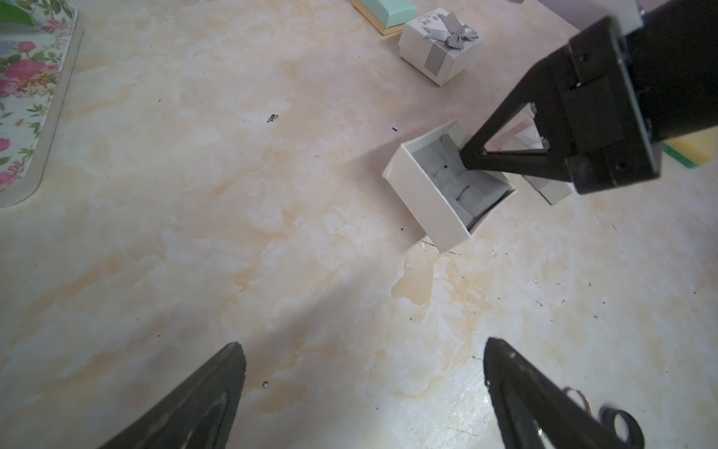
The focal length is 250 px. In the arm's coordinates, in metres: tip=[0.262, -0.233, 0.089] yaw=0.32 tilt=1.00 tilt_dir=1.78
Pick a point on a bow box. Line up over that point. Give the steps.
Bow box: at (439, 44)
Where the gripper would land: (342, 361)
Offset right in the image: about 0.095 m
Offset up in the image: about 0.290 m
Image right, in the arm's axes = (cos(yaw), sin(yaw)) = (cos(0.32), sin(0.32)) = (0.949, 0.315)
Image up, in the arm's axes = (-sin(yaw), cos(yaw)) = (-0.315, 0.949)
Move = offset right * image right + offset up * image up = 0.095 * (0.949, 0.315) + 0.290 * (-0.315, 0.949) = (-0.001, 0.305) m
Goal = tip + move = (0.262, -0.233) + (-0.001, 0.305) = (0.261, 0.072) m
Distance to move = sqrt((-0.001)^2 + 0.305^2) = 0.305 m
Lined up already (within 0.02 m)? 0.305 >= 0.02, so no
